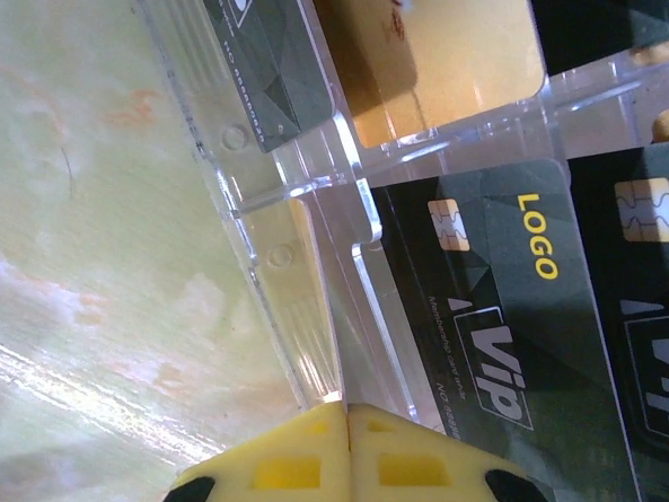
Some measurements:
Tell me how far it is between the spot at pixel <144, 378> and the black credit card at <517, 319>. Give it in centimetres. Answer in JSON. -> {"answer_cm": 10.8}
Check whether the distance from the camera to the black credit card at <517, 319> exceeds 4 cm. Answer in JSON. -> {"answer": true}
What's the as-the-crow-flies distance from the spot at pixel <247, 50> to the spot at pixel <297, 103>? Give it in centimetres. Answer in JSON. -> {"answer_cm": 2.4}
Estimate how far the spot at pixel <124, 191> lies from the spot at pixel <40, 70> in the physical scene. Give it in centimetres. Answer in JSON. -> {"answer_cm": 3.7}
